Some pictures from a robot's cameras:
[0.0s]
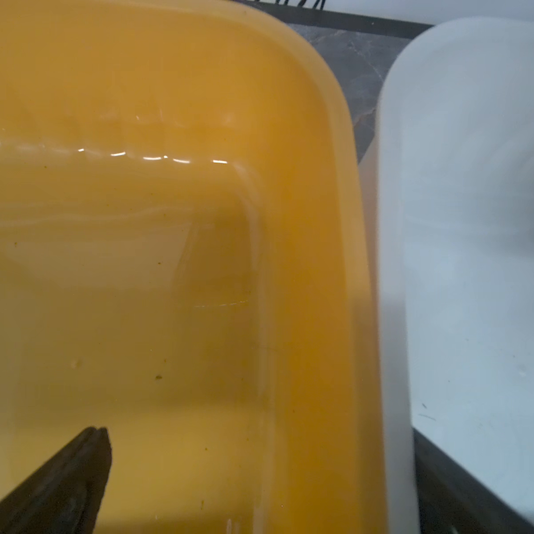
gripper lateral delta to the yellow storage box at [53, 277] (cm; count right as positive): -9.5
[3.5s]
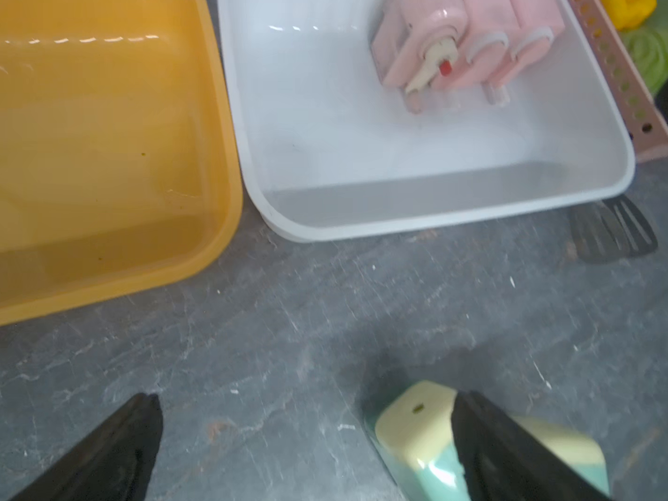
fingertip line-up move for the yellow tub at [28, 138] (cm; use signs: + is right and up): (-22.4, +3.3)
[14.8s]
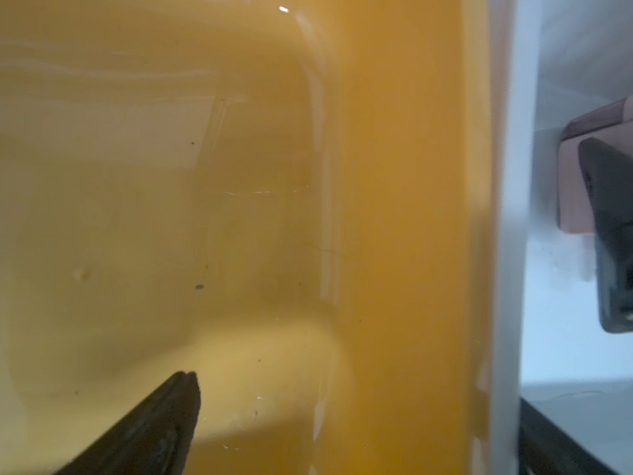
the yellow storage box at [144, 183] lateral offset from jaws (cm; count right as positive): -6.9
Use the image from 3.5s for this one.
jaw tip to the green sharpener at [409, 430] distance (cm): 13.4
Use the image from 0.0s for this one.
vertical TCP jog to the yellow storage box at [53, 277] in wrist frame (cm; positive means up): +1.8
